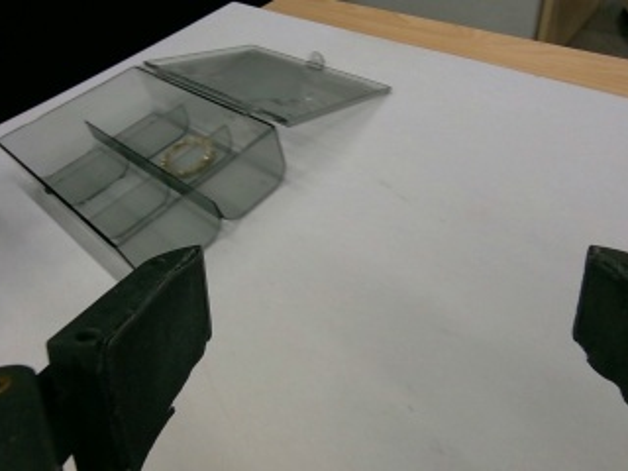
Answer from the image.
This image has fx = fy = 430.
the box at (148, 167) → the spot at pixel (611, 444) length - 0.324m.
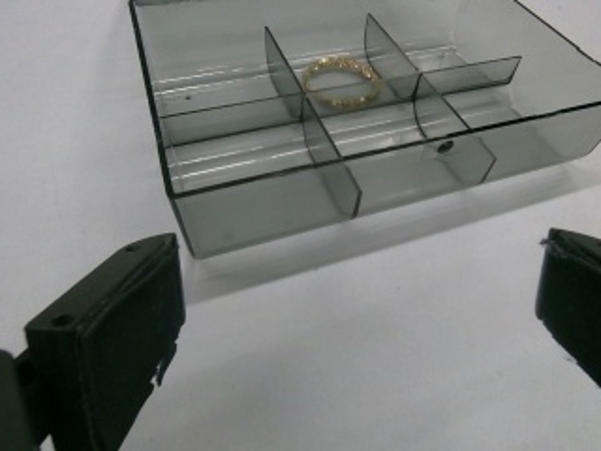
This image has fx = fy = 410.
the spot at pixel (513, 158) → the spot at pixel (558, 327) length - 0.099m.
